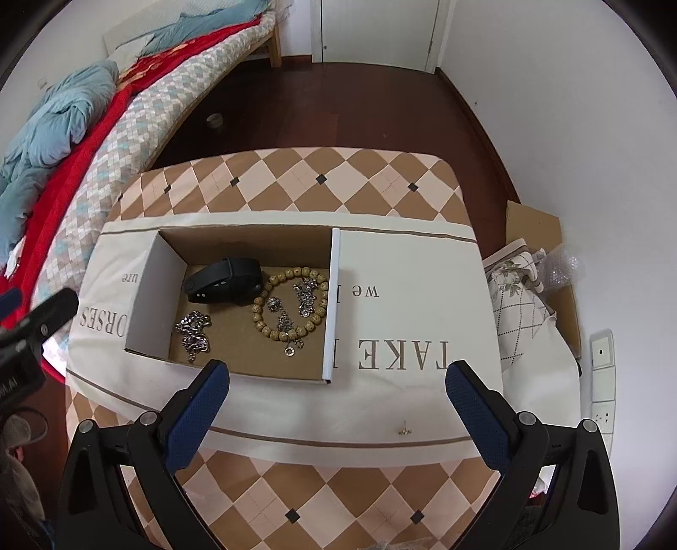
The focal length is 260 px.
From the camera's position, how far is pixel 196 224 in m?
0.293

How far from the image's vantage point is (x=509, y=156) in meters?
0.834

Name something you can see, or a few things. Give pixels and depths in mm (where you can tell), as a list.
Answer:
- black wristband (224,281): 215 mm
- silver chain (194,330)
- small stud earring (405,430): 211 mm
- white printed cloth (406,330): 247 mm
- wooden bead bracelet (292,305)
- open cardboard box (157,292): 212 mm

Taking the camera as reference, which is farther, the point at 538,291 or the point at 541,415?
the point at 538,291

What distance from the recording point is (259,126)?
106.4 centimetres

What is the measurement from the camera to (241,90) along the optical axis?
1255 millimetres

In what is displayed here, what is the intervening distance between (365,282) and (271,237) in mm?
104

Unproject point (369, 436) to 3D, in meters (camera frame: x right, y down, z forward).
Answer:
(0.030, 0.135, 0.209)

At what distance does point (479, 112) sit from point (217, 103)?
153.5 centimetres

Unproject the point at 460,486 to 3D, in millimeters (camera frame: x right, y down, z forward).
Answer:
(126, 200, 184)

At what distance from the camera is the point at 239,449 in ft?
0.656

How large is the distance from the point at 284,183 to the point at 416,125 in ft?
3.712

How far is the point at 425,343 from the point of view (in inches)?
9.53

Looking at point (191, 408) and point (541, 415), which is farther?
point (541, 415)

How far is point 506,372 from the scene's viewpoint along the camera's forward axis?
1.567 ft

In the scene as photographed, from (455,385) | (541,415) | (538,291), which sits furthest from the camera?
(538,291)

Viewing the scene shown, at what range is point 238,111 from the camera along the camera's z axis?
1.139 m

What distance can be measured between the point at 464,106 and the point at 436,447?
5.504 feet
